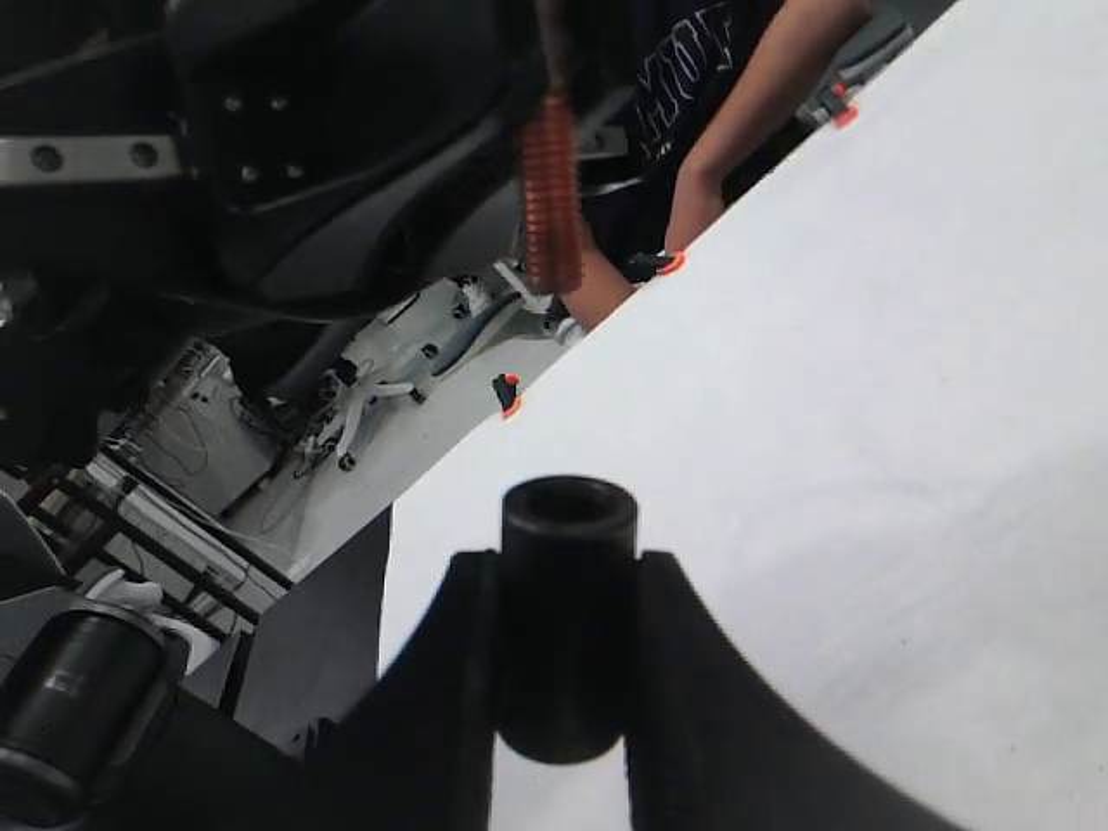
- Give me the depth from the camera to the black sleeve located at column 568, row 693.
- 4.1 inches
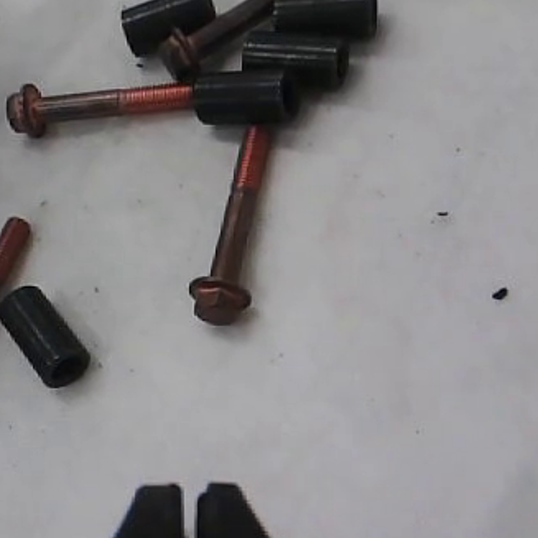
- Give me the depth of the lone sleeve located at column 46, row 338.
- 10.3 inches
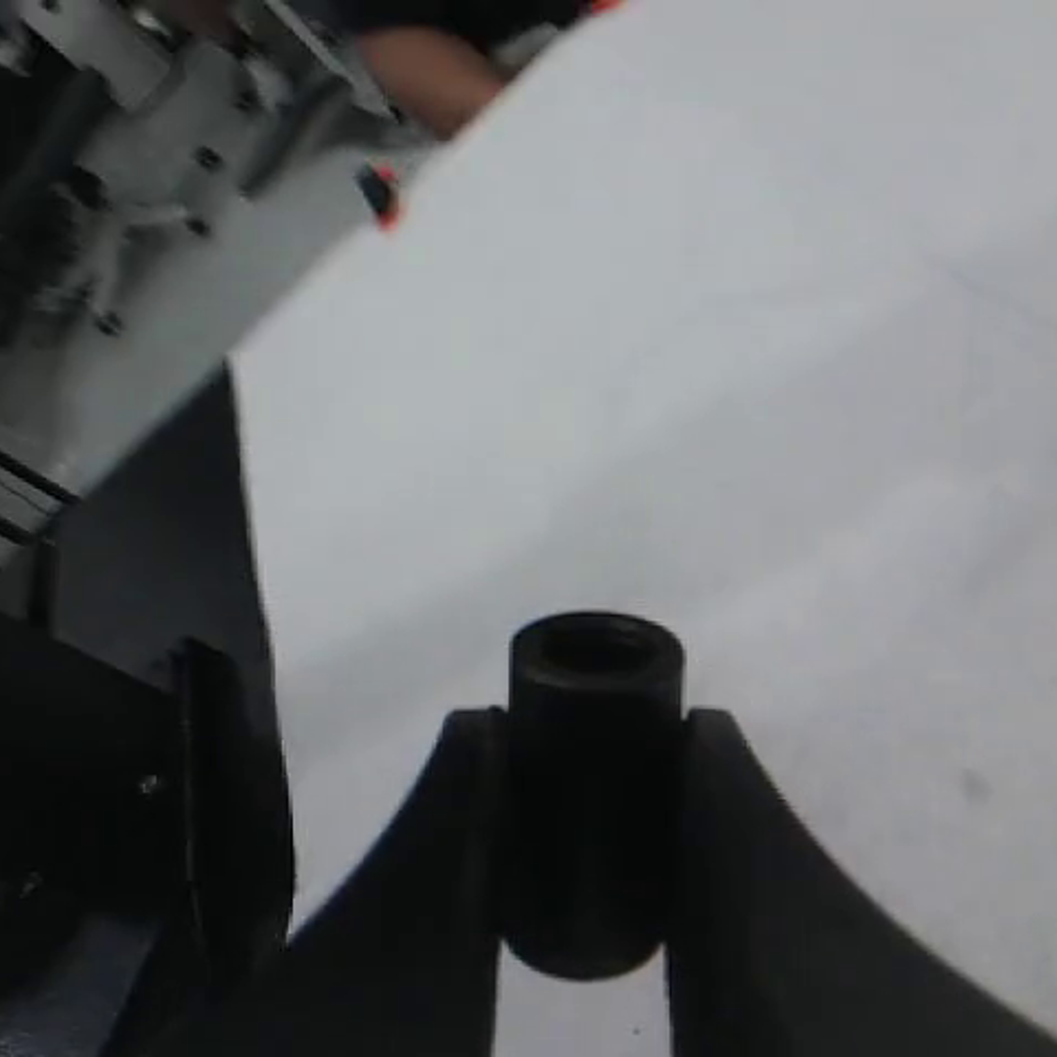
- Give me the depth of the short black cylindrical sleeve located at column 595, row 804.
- 4.1 inches
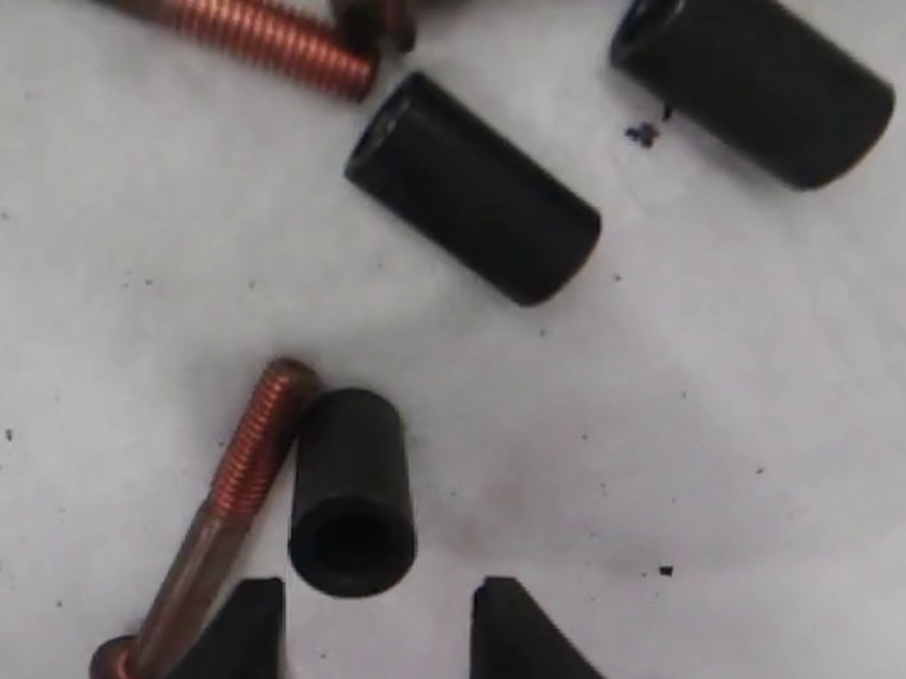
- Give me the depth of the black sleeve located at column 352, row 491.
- 4.5 inches
